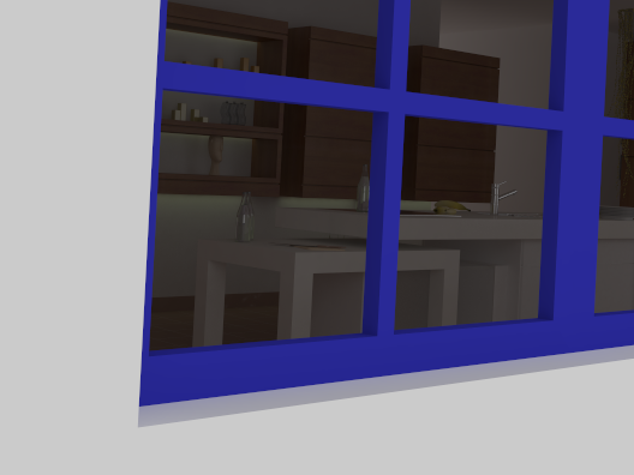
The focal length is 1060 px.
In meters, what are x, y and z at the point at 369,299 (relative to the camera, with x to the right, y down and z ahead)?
(0.07, 0.08, 1.47)

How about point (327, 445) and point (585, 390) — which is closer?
point (327, 445)

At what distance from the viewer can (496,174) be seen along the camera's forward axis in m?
10.4

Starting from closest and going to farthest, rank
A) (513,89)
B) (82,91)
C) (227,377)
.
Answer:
(82,91) < (227,377) < (513,89)

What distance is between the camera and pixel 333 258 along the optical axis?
460 centimetres

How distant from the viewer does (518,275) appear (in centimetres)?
543

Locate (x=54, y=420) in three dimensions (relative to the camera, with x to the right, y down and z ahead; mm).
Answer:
(-257, 179, 1082)

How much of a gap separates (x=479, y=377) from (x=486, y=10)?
8.18 m

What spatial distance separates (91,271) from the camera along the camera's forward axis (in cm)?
109

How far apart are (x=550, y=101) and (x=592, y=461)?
0.57m

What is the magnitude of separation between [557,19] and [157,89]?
77 cm

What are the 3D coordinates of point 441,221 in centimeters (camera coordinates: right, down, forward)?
(58, -8, 495)

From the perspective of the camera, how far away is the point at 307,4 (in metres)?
7.78

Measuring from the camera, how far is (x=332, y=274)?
16.5ft

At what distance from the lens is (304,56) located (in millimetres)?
7408

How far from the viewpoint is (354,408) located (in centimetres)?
133

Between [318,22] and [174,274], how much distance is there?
2168 millimetres

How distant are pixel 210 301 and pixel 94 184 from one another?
3.93m

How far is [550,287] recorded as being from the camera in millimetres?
1706

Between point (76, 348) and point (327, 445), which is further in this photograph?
point (327, 445)

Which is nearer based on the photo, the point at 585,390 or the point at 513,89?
the point at 585,390

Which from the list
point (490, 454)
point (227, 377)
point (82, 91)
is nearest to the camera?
point (82, 91)

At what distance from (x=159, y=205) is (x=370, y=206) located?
5781 millimetres
